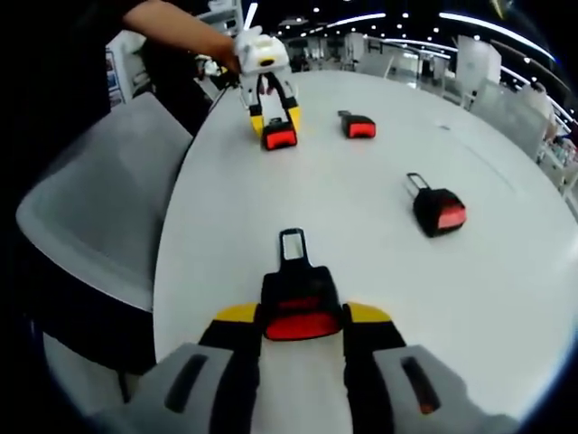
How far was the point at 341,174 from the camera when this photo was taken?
22.4cm

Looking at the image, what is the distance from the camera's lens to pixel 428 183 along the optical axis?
0.20 meters

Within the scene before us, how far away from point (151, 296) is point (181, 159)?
311 mm

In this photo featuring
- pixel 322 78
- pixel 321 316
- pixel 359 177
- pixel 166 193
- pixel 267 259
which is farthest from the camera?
pixel 322 78

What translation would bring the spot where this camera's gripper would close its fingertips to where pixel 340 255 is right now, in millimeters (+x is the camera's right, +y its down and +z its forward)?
(33, -34, 27)

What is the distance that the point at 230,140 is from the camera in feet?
1.11

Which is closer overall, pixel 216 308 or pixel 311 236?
pixel 216 308

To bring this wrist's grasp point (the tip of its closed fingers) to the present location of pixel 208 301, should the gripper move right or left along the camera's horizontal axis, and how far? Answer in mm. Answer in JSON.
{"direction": "left", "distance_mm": 76}

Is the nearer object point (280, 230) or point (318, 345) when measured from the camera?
point (318, 345)

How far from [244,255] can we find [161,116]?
41.4cm

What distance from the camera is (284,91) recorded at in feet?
0.88

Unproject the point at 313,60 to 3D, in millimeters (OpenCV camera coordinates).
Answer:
(564, -5060, 4362)

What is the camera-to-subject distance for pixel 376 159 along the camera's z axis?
0.24m

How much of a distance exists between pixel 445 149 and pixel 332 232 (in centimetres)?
30.3

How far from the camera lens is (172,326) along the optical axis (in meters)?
0.12

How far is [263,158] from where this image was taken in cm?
26.9

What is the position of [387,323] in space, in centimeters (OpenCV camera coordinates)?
(4.5, 4.9, 7.5)

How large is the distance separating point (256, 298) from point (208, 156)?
0.28m

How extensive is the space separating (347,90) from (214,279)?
740 millimetres

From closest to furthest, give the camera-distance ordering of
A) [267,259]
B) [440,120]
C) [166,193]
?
1. [267,259]
2. [166,193]
3. [440,120]

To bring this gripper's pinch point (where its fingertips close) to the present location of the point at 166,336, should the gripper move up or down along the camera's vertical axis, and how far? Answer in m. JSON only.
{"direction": "down", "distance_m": 0.037}

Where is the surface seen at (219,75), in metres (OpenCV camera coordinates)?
(-0.481, -0.915, 0.860)

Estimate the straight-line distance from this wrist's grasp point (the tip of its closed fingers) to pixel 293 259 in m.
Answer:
0.04

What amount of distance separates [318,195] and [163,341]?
211 millimetres

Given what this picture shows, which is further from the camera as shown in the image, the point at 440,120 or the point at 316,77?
the point at 316,77

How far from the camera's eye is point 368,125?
26.2 centimetres

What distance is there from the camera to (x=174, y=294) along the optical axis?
14.1cm
